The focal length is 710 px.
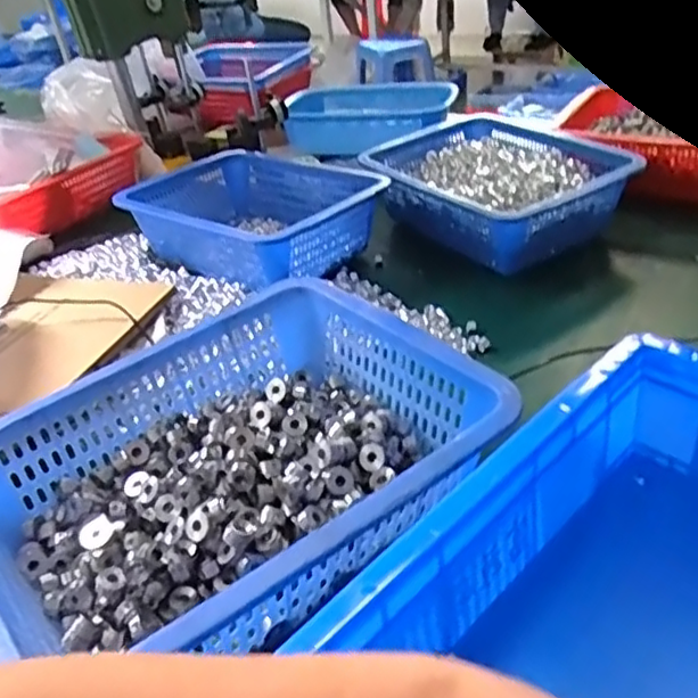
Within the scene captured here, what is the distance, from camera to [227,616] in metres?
0.37

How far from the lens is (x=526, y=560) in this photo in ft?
1.60

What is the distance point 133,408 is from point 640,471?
0.40 meters

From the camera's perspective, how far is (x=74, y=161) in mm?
1020

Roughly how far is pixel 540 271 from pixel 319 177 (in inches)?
13.80

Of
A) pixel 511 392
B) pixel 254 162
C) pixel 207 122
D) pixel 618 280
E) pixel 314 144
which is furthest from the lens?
pixel 207 122

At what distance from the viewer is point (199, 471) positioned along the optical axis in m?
0.52

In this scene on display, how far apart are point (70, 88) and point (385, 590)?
996mm

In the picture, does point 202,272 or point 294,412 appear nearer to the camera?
point 294,412

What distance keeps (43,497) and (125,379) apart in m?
0.11

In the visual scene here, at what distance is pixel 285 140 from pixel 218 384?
24.21 inches

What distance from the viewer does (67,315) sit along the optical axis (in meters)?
0.76

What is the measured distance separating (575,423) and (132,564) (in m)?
0.31

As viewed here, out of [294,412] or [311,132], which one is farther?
[311,132]

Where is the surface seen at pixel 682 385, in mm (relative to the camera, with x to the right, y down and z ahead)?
(239, 26, 509)

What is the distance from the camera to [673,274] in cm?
84.1

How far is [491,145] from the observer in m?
0.96

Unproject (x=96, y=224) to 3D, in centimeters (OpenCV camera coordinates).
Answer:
(-38.6, -19.0, 108.3)

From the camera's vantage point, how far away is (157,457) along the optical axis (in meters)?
0.56

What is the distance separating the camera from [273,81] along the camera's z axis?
126.0 cm

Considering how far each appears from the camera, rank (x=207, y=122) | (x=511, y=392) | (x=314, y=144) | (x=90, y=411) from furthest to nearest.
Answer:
(x=207, y=122), (x=314, y=144), (x=90, y=411), (x=511, y=392)

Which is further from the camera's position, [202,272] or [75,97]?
[75,97]

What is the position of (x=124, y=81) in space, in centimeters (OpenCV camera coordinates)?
(-34.6, -41.3, 109.3)
